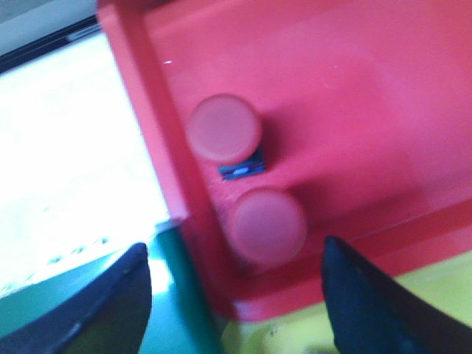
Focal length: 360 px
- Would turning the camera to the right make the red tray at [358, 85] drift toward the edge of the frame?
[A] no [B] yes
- [A] no
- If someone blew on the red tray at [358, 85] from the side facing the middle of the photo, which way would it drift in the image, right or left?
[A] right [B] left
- [A] right
